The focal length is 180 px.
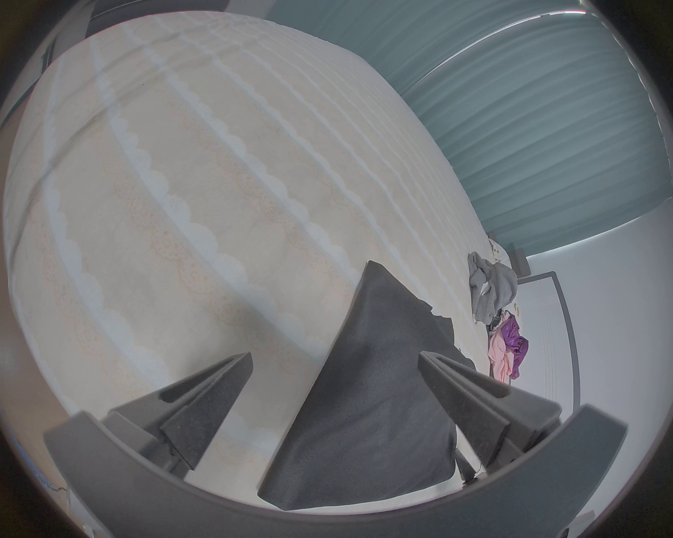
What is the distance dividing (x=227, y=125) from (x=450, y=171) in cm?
103.2

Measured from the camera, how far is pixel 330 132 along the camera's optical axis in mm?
216

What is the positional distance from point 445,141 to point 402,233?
1373mm

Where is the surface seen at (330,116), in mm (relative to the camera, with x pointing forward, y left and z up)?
(230, 9, 237)

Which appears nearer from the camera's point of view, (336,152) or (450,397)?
(450,397)

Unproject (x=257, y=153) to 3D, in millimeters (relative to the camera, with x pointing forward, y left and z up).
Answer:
(142, 72, 106)

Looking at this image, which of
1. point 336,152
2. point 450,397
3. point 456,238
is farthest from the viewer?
point 456,238

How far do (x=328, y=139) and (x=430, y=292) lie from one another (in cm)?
26.7

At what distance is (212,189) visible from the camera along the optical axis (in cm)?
11.2

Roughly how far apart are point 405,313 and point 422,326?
0.115 ft

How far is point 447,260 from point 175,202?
0.425 meters

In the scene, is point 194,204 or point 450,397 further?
point 194,204

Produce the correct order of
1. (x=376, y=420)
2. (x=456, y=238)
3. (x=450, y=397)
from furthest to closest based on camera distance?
(x=456, y=238), (x=376, y=420), (x=450, y=397)

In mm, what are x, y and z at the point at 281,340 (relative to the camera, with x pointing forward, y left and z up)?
(118, 38, -49)

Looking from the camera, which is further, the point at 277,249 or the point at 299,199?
the point at 299,199

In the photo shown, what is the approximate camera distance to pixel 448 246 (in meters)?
0.372

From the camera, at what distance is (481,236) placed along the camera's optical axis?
0.823 m

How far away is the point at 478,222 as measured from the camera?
934 mm

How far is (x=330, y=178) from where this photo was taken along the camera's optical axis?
0.189 meters

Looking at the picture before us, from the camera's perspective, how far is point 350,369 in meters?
0.129

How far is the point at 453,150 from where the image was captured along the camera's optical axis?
1.044 m

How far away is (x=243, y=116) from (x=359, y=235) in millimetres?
179

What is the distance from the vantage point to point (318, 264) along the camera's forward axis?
0.153 meters
